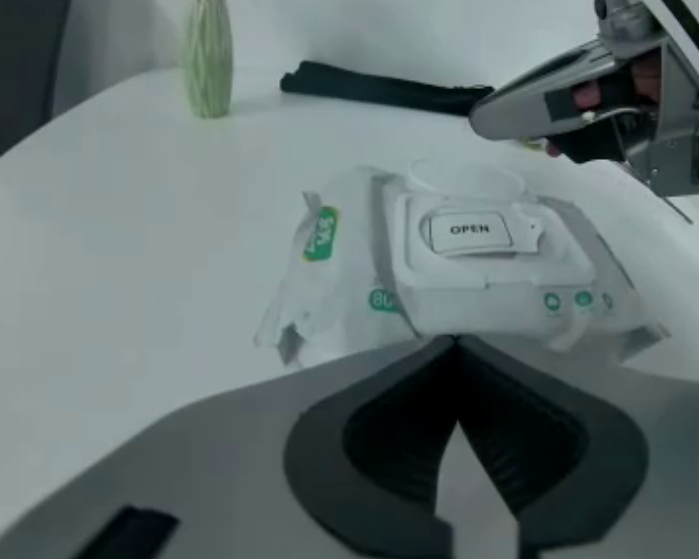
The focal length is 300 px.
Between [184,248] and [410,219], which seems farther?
[184,248]

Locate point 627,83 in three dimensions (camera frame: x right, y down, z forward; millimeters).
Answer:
(143, -100, 87)

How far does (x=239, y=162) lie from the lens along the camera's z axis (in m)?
0.263

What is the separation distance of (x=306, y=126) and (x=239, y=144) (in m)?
0.080

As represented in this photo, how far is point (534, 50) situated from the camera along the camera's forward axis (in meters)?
0.351

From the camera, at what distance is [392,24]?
37.4 centimetres

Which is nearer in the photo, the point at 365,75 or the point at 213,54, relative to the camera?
the point at 213,54

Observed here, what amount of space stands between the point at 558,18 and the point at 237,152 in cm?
56.1

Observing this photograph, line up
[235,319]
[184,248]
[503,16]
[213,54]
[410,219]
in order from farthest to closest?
[503,16], [213,54], [184,248], [235,319], [410,219]

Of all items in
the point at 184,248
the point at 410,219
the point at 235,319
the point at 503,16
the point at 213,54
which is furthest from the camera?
the point at 503,16

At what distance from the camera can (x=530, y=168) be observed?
29.1 cm

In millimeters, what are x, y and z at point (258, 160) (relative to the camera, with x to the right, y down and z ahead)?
(-87, -103, 266)

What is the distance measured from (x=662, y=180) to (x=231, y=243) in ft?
0.930

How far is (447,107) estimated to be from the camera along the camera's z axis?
38.8 centimetres

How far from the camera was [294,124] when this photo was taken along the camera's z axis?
0.321 m

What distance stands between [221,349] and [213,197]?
0.125m

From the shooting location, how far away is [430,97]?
1.284 ft

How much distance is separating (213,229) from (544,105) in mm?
224

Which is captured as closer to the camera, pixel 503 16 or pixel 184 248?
pixel 184 248

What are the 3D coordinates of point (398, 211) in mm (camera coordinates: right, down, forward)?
(23, -32, 142)

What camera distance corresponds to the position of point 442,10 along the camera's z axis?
0.339m

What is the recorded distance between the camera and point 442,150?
302 mm

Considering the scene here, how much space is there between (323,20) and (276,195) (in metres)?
0.381
